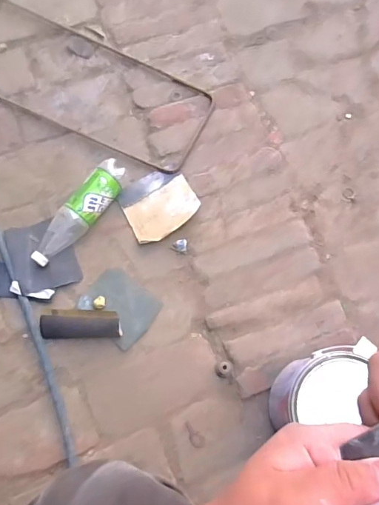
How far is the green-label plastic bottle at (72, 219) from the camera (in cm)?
83.4
